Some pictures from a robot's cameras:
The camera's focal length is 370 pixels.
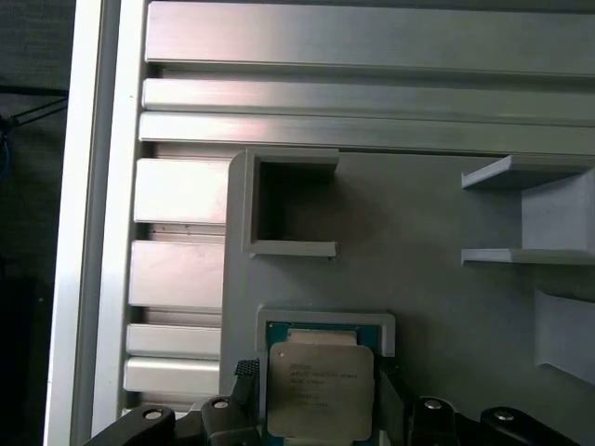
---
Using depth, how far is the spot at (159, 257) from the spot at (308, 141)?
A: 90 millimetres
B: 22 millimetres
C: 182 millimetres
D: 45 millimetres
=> A
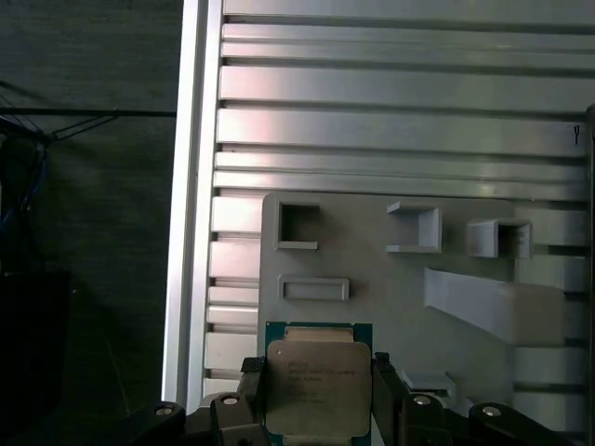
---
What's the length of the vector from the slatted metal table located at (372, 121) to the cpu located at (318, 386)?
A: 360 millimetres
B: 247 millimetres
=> B
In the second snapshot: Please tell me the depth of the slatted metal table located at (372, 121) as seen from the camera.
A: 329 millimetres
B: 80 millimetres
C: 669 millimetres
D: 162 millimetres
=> A
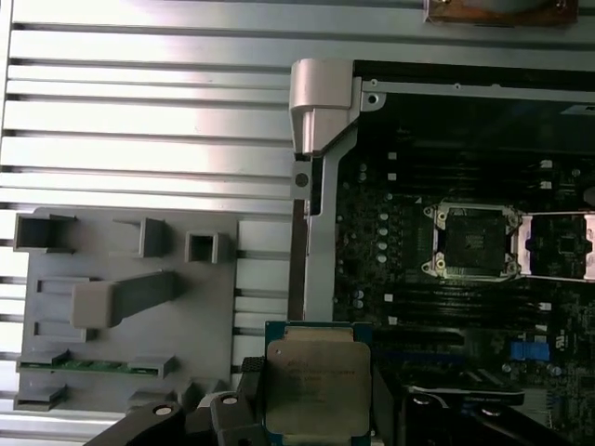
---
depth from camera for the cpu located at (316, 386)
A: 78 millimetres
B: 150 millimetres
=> B
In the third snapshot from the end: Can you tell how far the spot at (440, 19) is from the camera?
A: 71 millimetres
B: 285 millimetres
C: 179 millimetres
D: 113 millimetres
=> C
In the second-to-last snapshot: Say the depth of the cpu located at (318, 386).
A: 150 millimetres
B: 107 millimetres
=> A
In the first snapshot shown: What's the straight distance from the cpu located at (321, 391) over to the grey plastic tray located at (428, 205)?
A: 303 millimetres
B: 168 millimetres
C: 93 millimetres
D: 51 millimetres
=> C
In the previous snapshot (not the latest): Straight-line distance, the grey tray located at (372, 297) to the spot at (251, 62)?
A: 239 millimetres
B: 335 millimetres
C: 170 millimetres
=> A
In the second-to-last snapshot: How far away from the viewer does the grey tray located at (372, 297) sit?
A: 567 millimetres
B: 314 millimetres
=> B
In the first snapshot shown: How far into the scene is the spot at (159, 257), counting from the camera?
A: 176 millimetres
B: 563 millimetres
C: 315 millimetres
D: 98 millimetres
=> A
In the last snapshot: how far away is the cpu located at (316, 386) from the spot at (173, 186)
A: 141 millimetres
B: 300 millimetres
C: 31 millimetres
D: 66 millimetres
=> B
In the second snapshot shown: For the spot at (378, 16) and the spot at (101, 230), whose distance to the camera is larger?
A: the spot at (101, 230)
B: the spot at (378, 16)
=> A
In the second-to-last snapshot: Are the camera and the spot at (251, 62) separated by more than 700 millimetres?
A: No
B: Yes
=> A
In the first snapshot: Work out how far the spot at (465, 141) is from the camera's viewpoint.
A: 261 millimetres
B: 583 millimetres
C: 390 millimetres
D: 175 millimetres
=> D
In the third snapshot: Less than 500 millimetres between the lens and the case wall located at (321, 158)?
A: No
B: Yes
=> B
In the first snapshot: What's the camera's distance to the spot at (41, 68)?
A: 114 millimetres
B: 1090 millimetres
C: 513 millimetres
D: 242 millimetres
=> B
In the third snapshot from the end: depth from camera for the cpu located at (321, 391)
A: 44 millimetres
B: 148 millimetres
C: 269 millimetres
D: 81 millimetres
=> B
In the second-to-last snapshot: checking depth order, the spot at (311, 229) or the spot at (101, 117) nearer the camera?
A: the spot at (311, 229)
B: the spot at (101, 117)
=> A
